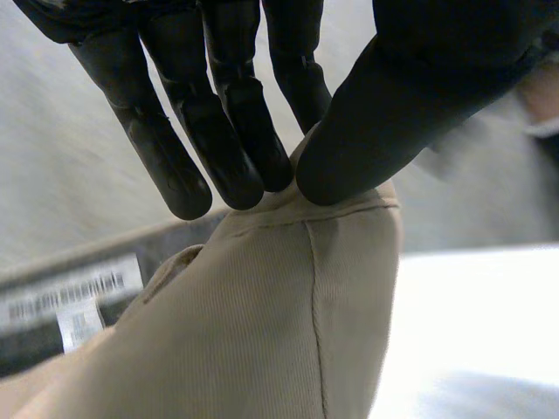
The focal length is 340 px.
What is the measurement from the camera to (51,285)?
507 millimetres

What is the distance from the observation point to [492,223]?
1108 millimetres

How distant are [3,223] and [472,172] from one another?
119.4 cm

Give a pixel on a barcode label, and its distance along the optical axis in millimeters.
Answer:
(71, 298), 516 millimeters

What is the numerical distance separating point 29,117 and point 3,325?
1.022 ft

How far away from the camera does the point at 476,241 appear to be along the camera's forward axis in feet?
3.46

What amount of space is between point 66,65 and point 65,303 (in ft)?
1.29

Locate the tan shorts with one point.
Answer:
[288, 324]

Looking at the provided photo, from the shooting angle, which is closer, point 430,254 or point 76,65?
point 76,65

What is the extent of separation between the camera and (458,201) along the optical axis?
1041 mm

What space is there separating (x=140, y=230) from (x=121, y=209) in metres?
0.04

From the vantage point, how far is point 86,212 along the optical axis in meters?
0.55

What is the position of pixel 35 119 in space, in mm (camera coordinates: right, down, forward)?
(-386, -147, 535)

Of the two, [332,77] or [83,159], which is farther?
[332,77]

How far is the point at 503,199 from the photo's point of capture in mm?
1164

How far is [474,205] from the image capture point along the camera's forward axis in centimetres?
107.5

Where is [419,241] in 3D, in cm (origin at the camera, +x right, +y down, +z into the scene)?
(37.8, 7.9, 92.9)

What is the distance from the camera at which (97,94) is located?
0.59 m
